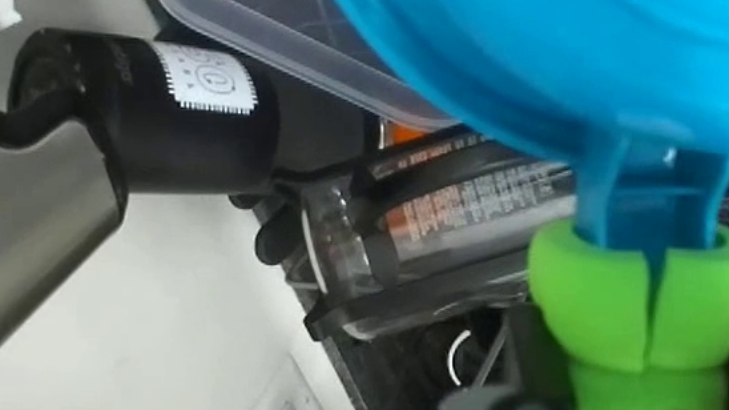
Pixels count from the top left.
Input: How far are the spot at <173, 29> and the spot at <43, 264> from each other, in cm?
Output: 25.5 centimeters
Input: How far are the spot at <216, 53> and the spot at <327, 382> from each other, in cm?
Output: 36.5 centimeters
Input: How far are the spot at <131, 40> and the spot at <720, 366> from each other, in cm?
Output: 39.1 centimeters
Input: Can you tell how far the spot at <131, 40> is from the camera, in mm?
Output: 484 millimeters
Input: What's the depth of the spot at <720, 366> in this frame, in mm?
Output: 145 millimeters
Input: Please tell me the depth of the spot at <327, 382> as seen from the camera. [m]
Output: 0.804 meters
